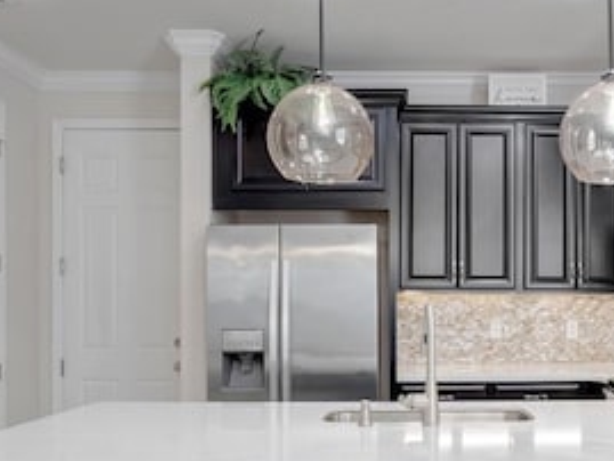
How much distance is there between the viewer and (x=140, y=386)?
187 inches

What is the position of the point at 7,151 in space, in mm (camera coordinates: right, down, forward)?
(-1663, -421, 4722)

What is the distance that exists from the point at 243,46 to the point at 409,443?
9.36ft

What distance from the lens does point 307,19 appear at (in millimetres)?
3833

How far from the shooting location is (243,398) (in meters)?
3.83

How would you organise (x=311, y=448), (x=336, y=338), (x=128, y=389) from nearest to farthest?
(x=311, y=448)
(x=336, y=338)
(x=128, y=389)

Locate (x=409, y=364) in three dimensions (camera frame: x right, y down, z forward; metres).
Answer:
(0.61, 0.78, 4.33)

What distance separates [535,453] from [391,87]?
315cm

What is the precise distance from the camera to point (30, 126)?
493 cm

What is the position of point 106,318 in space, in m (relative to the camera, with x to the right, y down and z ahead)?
(-1.19, 0.55, 4.83)

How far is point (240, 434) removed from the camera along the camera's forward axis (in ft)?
6.67

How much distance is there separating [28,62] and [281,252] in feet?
6.59

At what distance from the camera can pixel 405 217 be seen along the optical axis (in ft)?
13.7

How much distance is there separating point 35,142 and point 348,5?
231cm

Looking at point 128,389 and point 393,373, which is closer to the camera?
point 393,373

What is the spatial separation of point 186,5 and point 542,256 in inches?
87.1

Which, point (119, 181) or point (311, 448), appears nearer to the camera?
point (311, 448)

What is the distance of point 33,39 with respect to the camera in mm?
4403

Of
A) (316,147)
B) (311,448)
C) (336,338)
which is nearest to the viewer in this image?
(311,448)

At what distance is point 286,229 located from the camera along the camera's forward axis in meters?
3.86

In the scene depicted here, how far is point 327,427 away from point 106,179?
3175 millimetres

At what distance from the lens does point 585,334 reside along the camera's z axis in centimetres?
439

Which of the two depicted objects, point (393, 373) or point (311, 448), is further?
point (393, 373)
